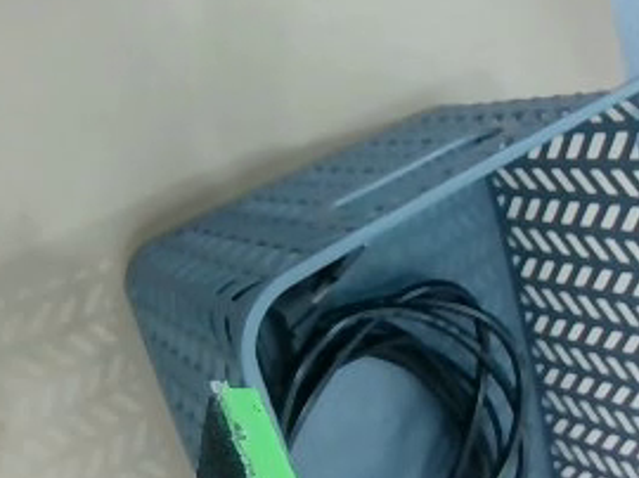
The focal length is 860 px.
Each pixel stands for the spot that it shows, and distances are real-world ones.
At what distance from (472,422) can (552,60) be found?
0.169 meters

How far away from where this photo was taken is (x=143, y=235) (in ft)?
1.101

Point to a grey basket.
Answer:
(609, 270)

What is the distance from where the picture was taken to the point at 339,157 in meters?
0.331

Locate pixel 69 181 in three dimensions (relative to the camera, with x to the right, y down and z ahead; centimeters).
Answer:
(-9.8, -2.2, 33.0)

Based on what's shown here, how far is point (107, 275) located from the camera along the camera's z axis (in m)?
0.335

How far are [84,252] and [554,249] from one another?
0.684 ft

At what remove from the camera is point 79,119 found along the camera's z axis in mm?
329

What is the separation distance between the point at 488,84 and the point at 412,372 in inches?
5.17

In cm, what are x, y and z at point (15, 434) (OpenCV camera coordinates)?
(-12.3, 8.2, 33.5)

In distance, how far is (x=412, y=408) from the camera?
1.289 feet

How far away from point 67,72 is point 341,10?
11.3cm

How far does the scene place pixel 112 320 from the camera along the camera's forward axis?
1.103 feet

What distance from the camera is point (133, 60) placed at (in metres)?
0.330

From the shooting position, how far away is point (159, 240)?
329 millimetres
